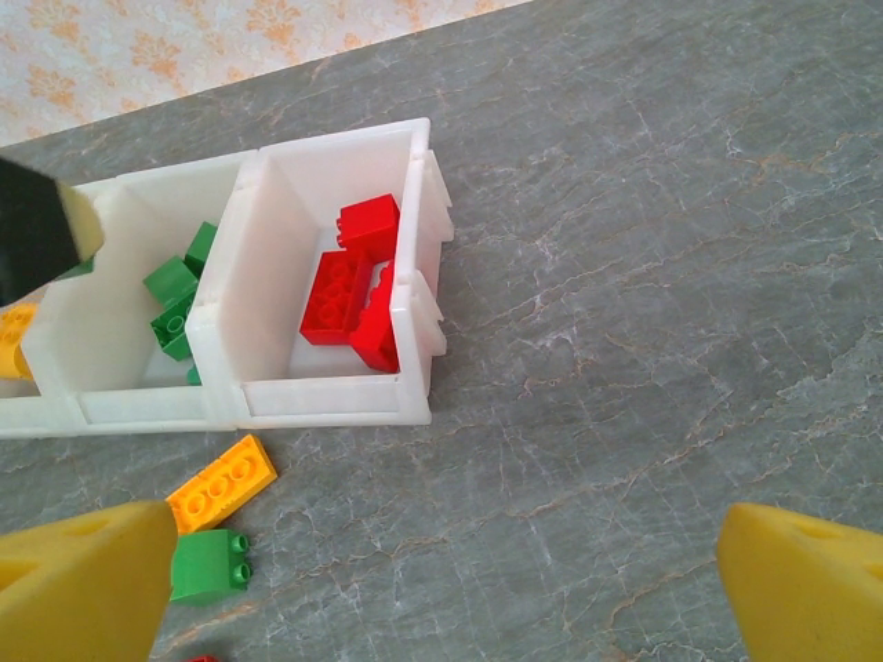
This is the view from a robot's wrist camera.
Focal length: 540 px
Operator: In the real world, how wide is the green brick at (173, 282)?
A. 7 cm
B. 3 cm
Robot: B
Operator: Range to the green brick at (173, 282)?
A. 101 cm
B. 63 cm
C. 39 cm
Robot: C
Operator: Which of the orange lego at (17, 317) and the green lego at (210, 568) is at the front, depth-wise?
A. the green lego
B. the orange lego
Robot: A
